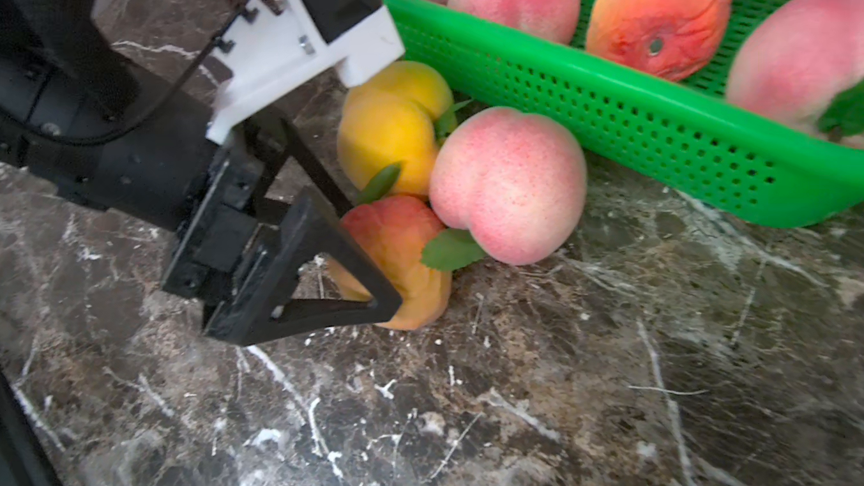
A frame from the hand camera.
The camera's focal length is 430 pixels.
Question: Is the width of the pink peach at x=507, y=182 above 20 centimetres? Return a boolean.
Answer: false

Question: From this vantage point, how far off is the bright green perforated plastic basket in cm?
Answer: 18.6

